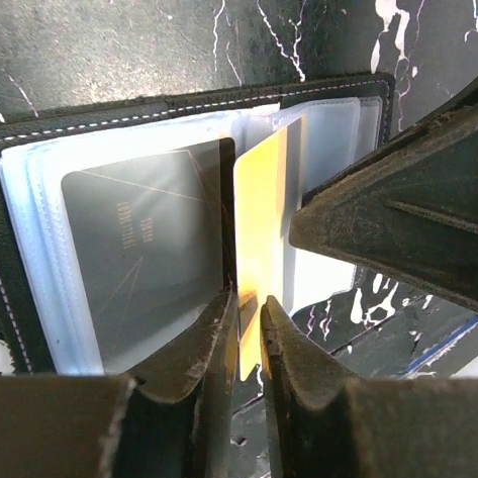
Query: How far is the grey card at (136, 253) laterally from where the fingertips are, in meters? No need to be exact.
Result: Left: 0.03 m
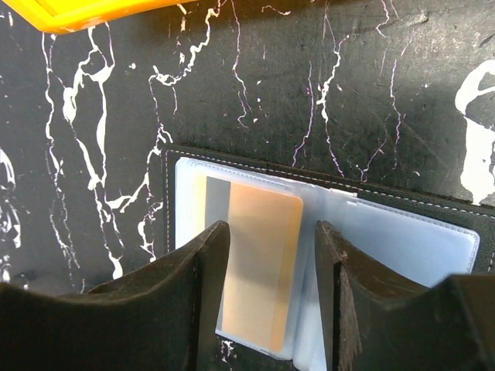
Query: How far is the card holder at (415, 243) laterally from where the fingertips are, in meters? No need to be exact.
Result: Right: 0.06 m
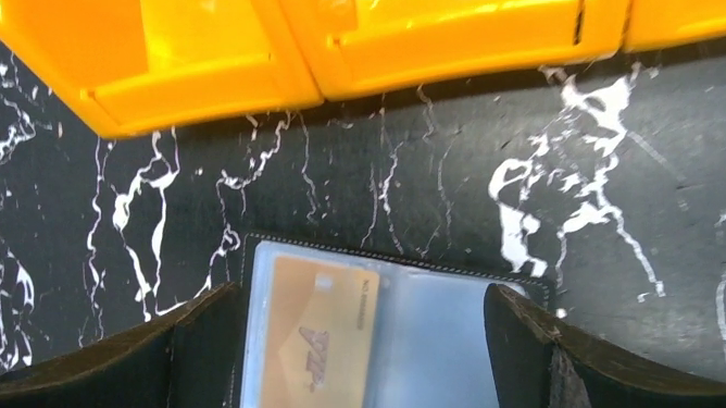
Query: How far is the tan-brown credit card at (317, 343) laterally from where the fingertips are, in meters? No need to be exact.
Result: Left: 0.03 m
